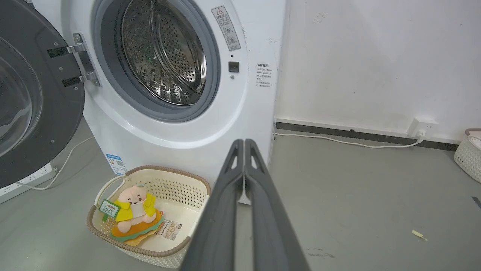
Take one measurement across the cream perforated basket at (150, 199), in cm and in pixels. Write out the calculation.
Physical size ~ 25.0 cm
Opposite edges: (128, 254), (164, 167)
Apparent size = sqrt((164 - 128)**2 + (254 - 167)**2) = 94 px
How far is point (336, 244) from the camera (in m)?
0.543
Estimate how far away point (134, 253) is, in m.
0.428
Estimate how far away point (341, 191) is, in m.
0.699
